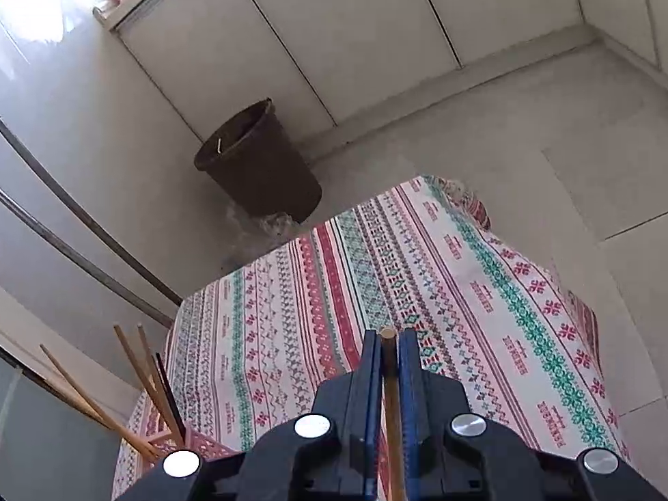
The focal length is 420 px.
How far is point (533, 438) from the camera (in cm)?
27.7
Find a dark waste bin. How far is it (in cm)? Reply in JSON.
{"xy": [251, 158], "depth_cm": 96.0}
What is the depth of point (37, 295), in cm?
53.1
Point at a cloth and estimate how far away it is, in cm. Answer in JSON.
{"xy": [414, 256], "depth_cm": 45.6}
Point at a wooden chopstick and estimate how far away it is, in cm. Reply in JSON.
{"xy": [130, 435], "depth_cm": 30.2}
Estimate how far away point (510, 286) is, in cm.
38.3
